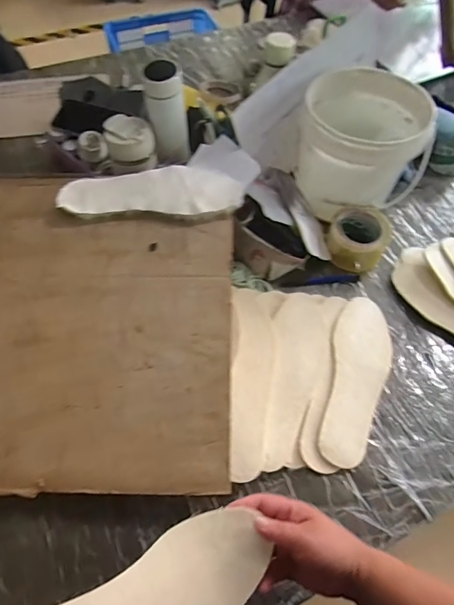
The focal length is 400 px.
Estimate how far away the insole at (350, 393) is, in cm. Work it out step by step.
Edge pixels: (368, 299), (345, 469)
Actual span: about 26.3 cm
Span in the image = sqrt((368 - 345)^2 + (469 - 299)^2) = 172 px
Depth = focal length * actual span / span in the image = 400 * 26.3 / 172 = 61.2 cm
